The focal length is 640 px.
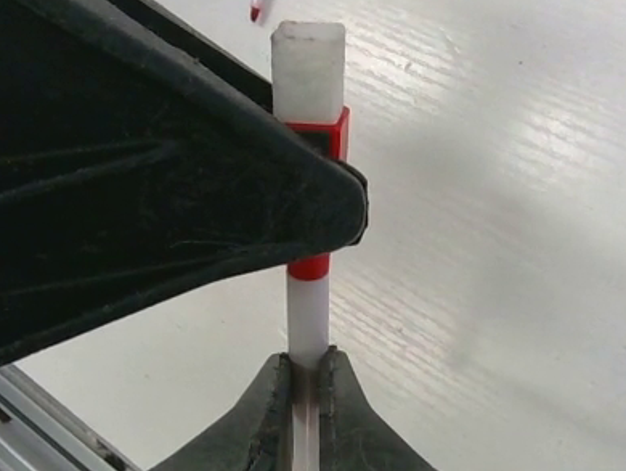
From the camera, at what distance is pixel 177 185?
0.10m

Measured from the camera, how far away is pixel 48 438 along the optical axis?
0.32m

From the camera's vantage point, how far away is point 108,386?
301 mm

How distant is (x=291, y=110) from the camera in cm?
11.0

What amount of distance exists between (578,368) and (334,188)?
142 mm

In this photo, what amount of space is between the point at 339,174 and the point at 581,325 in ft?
0.45

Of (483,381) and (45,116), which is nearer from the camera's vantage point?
(45,116)

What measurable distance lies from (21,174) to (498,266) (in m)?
0.17

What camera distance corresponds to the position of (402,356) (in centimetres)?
23.7

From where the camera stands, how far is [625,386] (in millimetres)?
203

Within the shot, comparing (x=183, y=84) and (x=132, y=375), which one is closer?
(x=183, y=84)

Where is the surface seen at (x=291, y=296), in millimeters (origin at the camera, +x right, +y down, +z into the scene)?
(-4, 13, 131)

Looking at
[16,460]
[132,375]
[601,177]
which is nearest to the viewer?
[601,177]

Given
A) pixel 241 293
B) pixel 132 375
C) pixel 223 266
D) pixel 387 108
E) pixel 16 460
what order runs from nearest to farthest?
1. pixel 223 266
2. pixel 387 108
3. pixel 241 293
4. pixel 132 375
5. pixel 16 460

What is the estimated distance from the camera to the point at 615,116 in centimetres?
20.5

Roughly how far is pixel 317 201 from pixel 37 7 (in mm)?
51

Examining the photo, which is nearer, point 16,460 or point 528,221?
point 528,221

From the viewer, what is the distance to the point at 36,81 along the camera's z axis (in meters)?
0.08

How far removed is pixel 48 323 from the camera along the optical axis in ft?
0.31

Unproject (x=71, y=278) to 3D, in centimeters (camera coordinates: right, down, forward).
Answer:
(-3.7, 0.7, 9.8)

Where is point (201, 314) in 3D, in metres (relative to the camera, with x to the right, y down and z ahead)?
(-0.049, 0.035, 0.277)
